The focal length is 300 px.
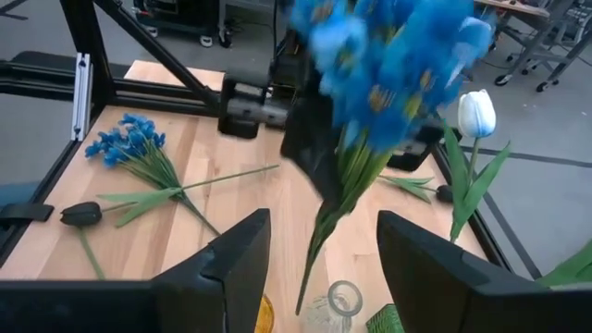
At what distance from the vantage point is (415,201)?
0.588 metres

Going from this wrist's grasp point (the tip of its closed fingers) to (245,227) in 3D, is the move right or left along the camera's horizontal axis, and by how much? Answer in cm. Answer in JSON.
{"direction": "left", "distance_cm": 2.6}

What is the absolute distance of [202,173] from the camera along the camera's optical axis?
0.528 meters

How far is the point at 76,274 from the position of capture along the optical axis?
37.6 centimetres

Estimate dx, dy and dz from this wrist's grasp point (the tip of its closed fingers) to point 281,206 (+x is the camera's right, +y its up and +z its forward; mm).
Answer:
(-38, -48, 404)

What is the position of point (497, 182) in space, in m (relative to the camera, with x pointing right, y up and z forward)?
(1.395, -0.103, 2.070)

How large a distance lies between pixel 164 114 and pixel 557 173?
2.855 m

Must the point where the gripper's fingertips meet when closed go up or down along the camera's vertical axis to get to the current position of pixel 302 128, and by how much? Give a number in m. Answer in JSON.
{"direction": "up", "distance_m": 0.047}

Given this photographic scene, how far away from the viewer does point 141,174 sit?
494mm

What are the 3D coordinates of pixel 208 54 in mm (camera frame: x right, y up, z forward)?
(-743, 949, 2478)

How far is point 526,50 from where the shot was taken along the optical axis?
10.268 feet

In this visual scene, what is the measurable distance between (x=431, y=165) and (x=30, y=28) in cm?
291.0

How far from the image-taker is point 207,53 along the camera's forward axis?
2487 mm

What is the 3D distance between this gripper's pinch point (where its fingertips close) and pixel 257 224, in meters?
0.031

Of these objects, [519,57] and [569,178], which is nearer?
[569,178]

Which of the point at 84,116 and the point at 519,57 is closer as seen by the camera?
the point at 84,116

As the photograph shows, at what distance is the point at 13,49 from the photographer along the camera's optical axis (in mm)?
1977

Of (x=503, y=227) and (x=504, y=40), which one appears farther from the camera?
(x=504, y=40)

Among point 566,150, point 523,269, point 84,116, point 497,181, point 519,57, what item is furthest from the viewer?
point 519,57

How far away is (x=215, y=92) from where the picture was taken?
0.619 m

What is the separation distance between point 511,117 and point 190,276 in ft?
11.282

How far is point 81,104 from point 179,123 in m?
0.166

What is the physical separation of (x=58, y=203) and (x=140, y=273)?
17.3cm

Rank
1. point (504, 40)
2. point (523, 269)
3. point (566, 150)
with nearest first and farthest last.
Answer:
point (523, 269), point (566, 150), point (504, 40)

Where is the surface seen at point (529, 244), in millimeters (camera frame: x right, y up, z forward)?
(1355, -449, 1726)

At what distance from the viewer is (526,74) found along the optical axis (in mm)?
3631

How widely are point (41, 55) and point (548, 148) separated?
394.6cm
